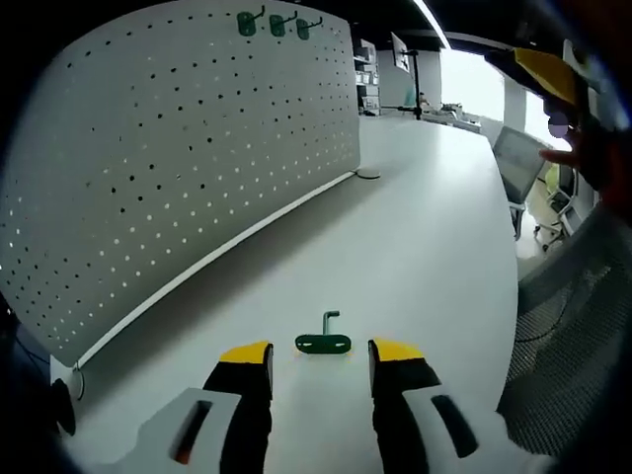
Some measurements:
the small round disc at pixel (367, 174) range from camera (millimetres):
440
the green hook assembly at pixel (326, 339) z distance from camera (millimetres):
156
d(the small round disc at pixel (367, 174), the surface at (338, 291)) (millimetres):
320
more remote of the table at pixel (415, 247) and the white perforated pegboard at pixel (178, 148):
table
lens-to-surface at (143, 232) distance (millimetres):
178
